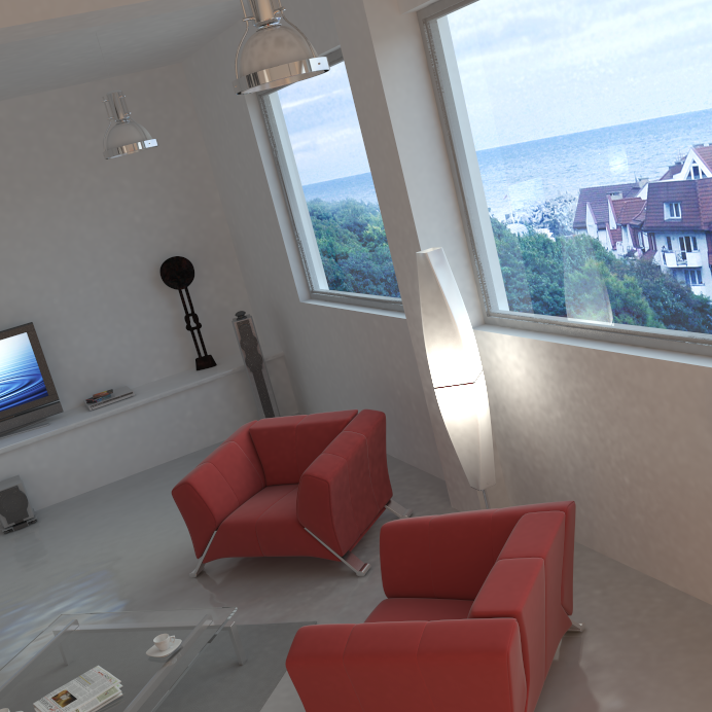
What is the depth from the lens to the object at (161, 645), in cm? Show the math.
Edge pixels: (146, 653), (182, 640)
Physical span across the line of sight ≈ 18.9 cm
Span in pixels = √((182 − 146)² + (653 − 640)²) = 38 px
Focal length ≈ 910 px
Distance from the camera = focal length × physical span ÷ span in pixels = 910 × 18.9 ÷ 38 = 452.6 cm
